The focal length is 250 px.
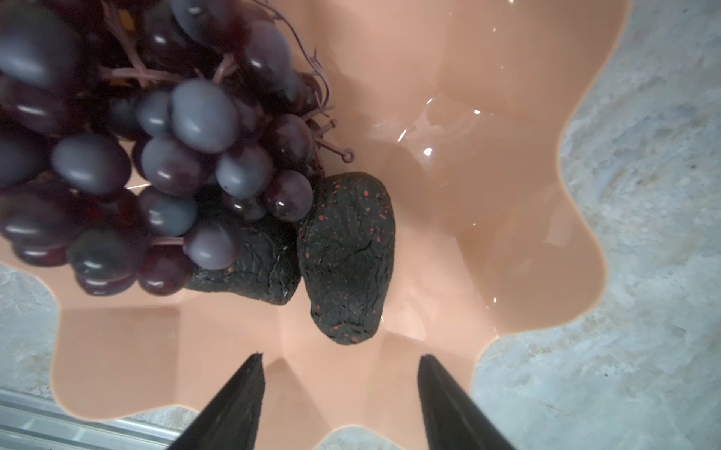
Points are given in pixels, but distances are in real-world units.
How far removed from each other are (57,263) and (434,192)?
15.8 centimetres

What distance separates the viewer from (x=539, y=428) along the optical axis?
0.730 feet

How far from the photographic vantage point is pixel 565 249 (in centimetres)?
10.6

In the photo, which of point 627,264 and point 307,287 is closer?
point 307,287

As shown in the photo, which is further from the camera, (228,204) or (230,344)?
(230,344)

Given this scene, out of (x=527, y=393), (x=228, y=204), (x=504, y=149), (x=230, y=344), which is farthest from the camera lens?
(x=527, y=393)

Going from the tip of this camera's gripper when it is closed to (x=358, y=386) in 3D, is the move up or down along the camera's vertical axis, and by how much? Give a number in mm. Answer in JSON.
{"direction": "down", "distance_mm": 40}

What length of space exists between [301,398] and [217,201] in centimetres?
12.3

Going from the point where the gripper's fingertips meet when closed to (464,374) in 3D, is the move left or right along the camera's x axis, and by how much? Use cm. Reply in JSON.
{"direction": "right", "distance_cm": 6.1}

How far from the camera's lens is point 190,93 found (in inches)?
2.72

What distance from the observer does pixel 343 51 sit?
0.377 feet

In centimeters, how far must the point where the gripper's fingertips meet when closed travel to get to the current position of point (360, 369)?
7.1

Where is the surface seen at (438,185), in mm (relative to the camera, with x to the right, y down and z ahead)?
(52, -21, 140)

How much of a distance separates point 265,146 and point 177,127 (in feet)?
0.087

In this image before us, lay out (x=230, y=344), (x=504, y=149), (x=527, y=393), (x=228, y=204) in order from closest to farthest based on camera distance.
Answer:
(x=228, y=204)
(x=504, y=149)
(x=230, y=344)
(x=527, y=393)

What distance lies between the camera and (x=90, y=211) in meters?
0.079

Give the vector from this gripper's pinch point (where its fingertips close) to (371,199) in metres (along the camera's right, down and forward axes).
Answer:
(0.011, -0.061, 0.012)

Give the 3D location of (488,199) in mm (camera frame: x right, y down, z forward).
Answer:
(72, -12, 127)

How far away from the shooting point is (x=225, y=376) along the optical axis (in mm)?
151

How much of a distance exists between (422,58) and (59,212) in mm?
141

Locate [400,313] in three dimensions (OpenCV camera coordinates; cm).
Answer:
(3.6, 5.3, 16.1)

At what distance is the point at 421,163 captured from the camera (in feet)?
0.455

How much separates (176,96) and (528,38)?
118 mm

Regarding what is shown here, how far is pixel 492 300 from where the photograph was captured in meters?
0.127

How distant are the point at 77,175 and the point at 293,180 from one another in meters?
0.062

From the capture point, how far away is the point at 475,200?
0.430 feet
